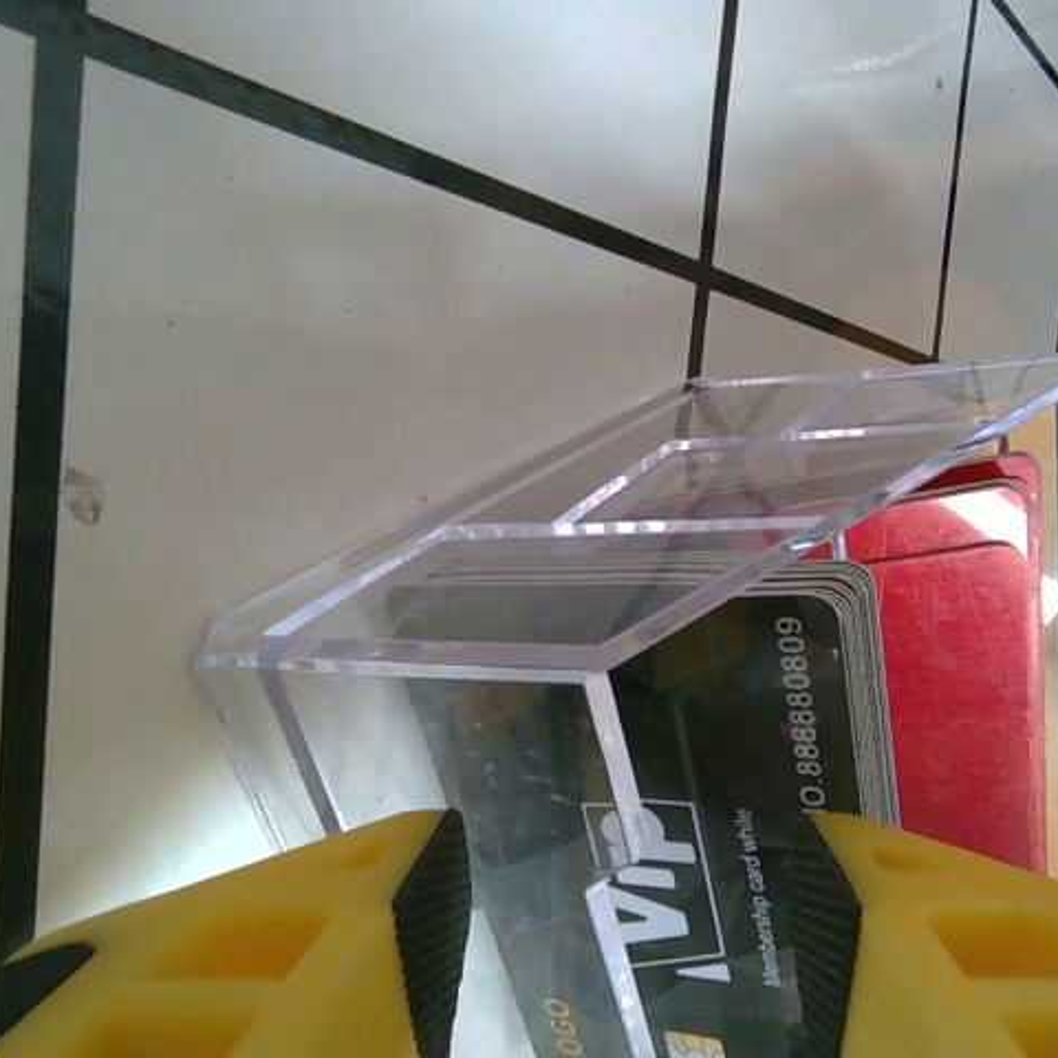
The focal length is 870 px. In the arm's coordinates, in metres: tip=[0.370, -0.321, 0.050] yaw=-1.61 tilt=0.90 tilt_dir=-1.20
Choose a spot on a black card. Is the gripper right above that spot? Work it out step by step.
Black card: pixel (732, 772)
Where the gripper would land: (411, 757)
Error right in the picture ≈ 0.019 m
Error up in the picture ≈ 0.003 m
Picture right, in the arm's axes = (cos(yaw), sin(yaw)) = (cos(-1.61), sin(-1.61)) = (-0.039, -0.999)
Picture up, in the arm's axes = (-sin(yaw), cos(yaw)) = (0.999, -0.039)
Move = error right · picture right + error up · picture up = 0.019 · (-0.039, -0.999) + 0.003 · (0.999, -0.039) = (0.002, -0.019) m
Target = tip + move = (0.370, -0.321) + (0.002, -0.019) = (0.372, -0.340) m
Length of the move = √(0.002² + (-0.019)²) = 0.019 m
Lined up (within 0.02 m)? 0.019 < 0.02, so yes
